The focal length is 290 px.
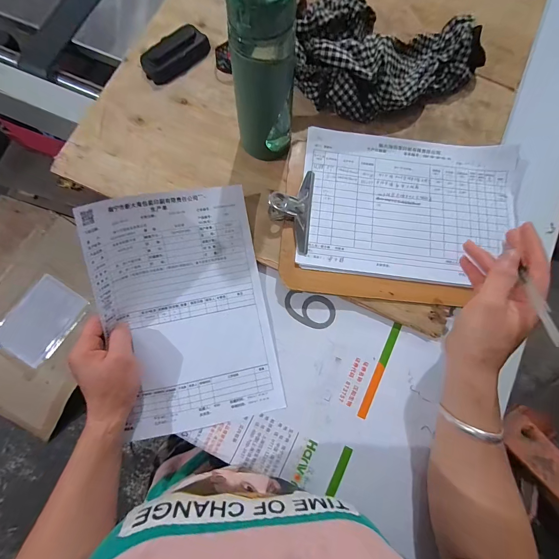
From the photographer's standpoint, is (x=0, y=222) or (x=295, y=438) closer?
(x=295, y=438)

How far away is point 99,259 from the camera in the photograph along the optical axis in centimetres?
31.0

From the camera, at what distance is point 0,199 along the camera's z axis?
3.902 feet

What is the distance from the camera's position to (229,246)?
388mm

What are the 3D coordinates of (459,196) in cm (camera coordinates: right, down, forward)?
(25.3, -11.6, 40.8)

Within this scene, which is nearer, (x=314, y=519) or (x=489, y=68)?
(x=314, y=519)

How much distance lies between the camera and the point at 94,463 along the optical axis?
0.980ft

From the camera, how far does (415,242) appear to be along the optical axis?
39.0 cm

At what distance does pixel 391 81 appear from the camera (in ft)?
1.35

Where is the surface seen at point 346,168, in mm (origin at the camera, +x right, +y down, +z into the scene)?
(95, -158, 411)

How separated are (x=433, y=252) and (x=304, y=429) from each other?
0.28m

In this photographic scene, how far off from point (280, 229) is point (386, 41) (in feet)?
0.94

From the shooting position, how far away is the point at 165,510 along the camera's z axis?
19.8cm

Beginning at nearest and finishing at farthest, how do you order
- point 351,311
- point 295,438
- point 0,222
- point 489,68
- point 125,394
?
point 125,394 → point 295,438 → point 351,311 → point 489,68 → point 0,222

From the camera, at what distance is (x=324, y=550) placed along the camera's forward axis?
0.18m

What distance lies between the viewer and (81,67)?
0.56 m

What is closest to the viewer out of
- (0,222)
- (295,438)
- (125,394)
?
(125,394)

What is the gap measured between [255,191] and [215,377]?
0.837 ft

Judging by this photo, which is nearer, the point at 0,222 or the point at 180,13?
the point at 180,13

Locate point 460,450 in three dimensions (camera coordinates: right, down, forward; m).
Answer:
(0.176, 0.166, 0.282)

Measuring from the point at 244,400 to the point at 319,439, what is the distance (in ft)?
0.34

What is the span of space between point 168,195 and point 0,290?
1.30m

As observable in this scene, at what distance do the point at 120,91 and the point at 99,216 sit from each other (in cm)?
26.6
